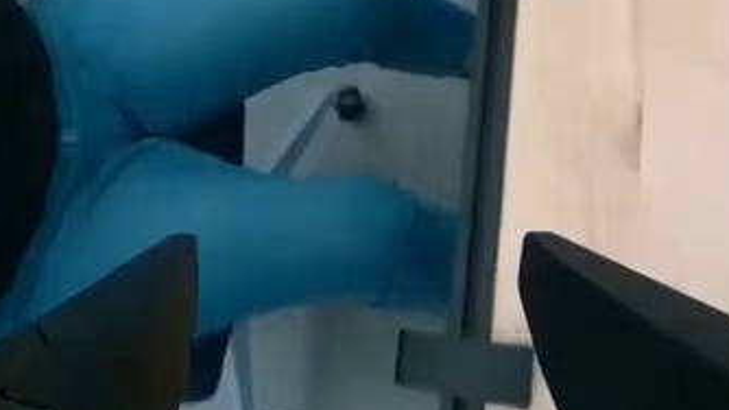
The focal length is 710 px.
Query: Please compute the straight-line distance between the surface at x=57, y=92 and the surface at x=688, y=247. Give it in cm. Return JSON.
Result: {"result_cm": 49.4}
Query: From the camera, how far is the surface at x=566, y=79 in cm? Return JSON.
Result: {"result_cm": 32.0}
Query: What depth would a depth sensor at the camera report for the surface at x=596, y=371 in cm? Return JSON.
Result: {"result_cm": 8.9}
Query: Checking: how far is the surface at x=540, y=186 from my camera right now in cm? Return JSON.
Result: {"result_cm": 31.6}
Query: Depth reading at the surface at x=330, y=118 in cm? Return JSON.
Result: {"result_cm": 133.3}
Query: What is the depth value of the surface at x=57, y=92 in cm? Return JSON.
Result: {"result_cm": 57.5}
